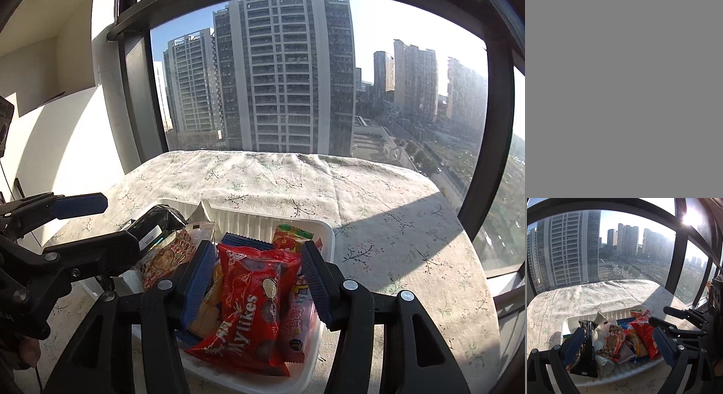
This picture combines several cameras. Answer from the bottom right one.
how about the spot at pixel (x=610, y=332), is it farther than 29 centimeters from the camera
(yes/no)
no

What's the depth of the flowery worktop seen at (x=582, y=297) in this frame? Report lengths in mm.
378 millimeters

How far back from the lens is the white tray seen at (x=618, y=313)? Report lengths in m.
0.291 meters

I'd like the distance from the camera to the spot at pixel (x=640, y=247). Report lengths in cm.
55.3 centimeters

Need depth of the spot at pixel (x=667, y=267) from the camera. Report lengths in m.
0.734 meters

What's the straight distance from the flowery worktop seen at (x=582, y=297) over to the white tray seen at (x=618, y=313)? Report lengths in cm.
19.4 centimeters

